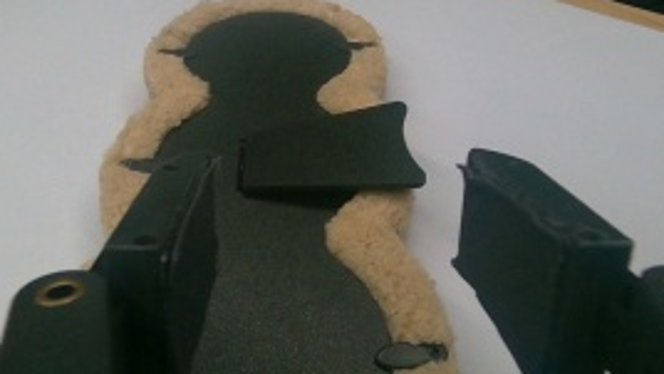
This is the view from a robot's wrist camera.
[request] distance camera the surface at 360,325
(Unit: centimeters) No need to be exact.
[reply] That's 18 centimeters.
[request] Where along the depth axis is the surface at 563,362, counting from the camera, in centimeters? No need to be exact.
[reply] Maybe 8 centimeters.
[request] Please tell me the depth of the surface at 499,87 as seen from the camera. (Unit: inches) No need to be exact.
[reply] 13 inches.
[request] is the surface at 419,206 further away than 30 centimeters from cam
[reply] no
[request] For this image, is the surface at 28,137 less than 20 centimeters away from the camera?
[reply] no
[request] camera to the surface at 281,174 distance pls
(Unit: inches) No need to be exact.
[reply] The surface at 281,174 sits about 8 inches away.
